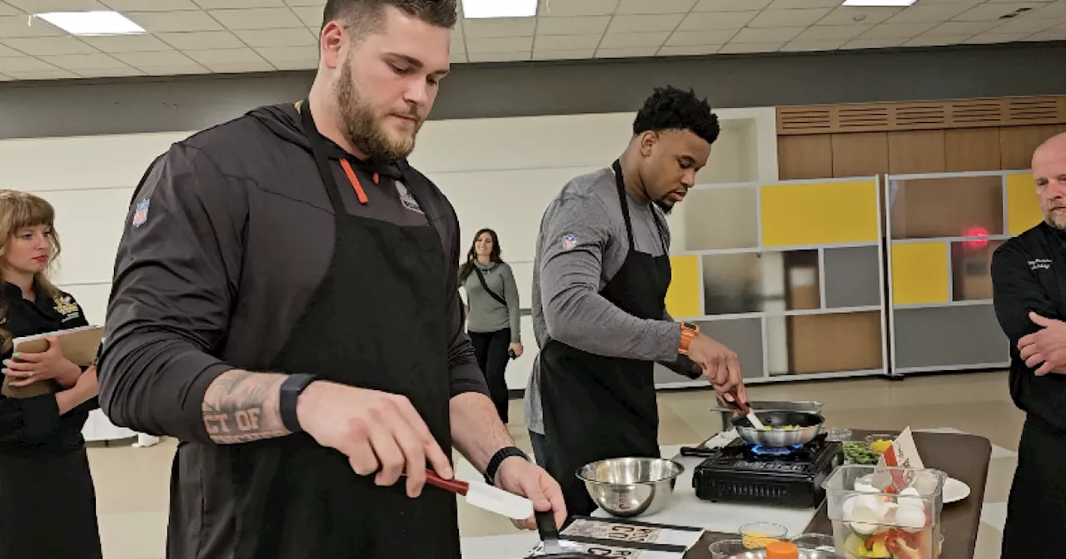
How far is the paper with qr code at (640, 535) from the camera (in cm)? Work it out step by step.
Edges: (563, 528), (699, 538)
True size ≈ 27.8 cm
Size in the image = √((699 − 563)² + (538 − 528)²) = 136 px
Focal length ≈ 800 px
Depth = focal length × true size / size in the image = 800 × 27.8 / 136 = 163.5 cm
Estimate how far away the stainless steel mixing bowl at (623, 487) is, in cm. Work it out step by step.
Edges: (577, 471), (683, 471)
True size ≈ 23.6 cm
Size in the image = 683 − 577 = 106 px
Depth = focal length × true size / size in the image = 800 × 23.6 / 106 = 178.1 cm
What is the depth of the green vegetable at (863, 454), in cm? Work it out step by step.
Edges: (842, 453), (879, 454)
True size ≈ 9.8 cm
Size in the image = √((879 − 842)² + (454 − 453)²) = 37 px
Depth = focal length × true size / size in the image = 800 × 9.8 / 37 = 211.9 cm
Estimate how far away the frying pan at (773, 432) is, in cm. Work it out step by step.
Edges: (733, 422), (823, 422)
True size ≈ 21.9 cm
Size in the image = 823 − 733 = 90 px
Depth = focal length × true size / size in the image = 800 × 21.9 / 90 = 194.7 cm
